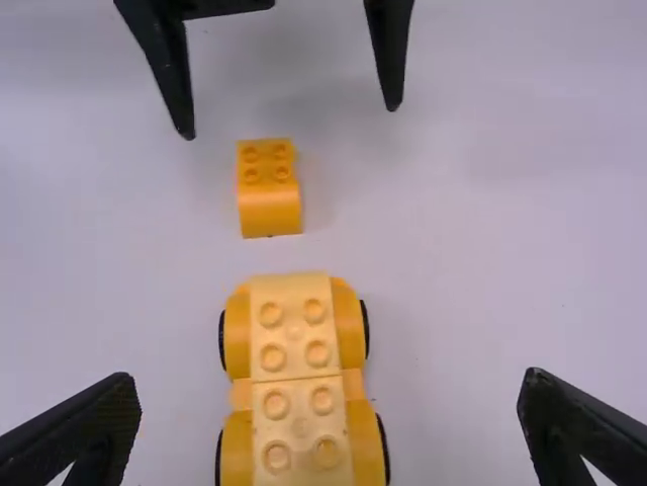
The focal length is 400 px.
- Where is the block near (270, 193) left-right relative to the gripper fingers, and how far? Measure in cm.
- 2.9 cm left, more or less.
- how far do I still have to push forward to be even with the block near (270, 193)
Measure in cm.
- Close to 12.3 cm.
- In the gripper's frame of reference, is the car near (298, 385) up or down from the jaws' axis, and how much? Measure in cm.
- Shift 2.9 cm down.
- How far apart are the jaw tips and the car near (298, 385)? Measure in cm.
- 4.4 cm, roughly.
